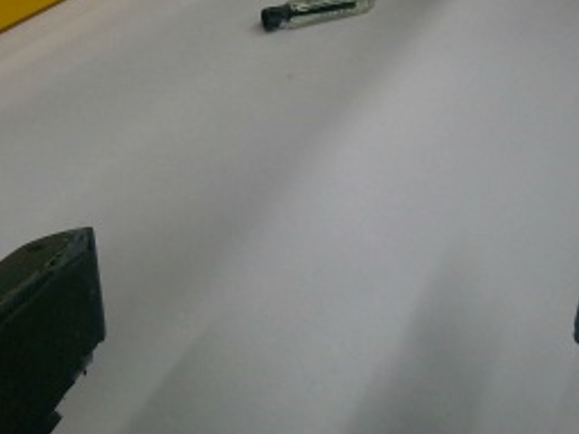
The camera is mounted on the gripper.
[request] is point (280, 207) nearer to camera compared to the small vial near (314, 5)
Write 1 for yes and 0 for no.
[reply] 1
[request] What's the 3D distance the small vial near (314, 5) to point (307, 187), in mm? Leave out the unit.
[reply] 88
[request] Depth of point (309, 232) from the viewer, in mm? Leave out the unit.
[reply] 149
